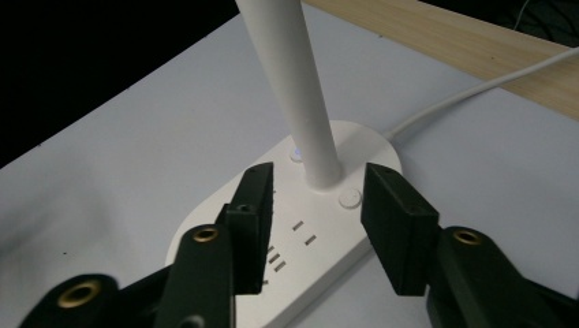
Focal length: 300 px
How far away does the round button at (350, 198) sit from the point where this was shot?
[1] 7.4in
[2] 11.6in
1
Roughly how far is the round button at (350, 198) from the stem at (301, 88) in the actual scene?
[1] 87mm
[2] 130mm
1
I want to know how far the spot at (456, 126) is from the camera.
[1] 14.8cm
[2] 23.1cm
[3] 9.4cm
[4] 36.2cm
2
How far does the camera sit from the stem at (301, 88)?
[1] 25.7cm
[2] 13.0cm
2
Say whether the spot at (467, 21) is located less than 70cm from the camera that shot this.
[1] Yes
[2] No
1
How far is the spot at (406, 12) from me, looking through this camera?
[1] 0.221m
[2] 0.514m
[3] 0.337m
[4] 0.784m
3
